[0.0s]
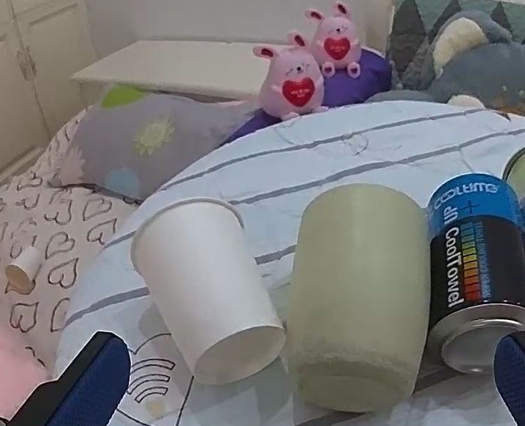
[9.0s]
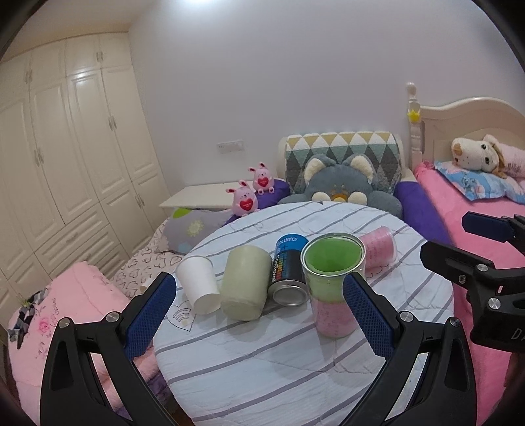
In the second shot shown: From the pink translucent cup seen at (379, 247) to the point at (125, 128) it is 210.1 cm.
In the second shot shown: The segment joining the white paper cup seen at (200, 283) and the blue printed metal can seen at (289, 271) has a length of 13.8 cm.
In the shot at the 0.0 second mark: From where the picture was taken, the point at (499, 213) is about 22.7 cm away.
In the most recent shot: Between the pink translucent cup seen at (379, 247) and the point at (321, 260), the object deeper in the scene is the pink translucent cup seen at (379, 247).
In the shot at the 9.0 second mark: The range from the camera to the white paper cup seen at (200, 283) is 29.6 cm.
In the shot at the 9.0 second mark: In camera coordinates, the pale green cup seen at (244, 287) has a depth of 26.7 cm.
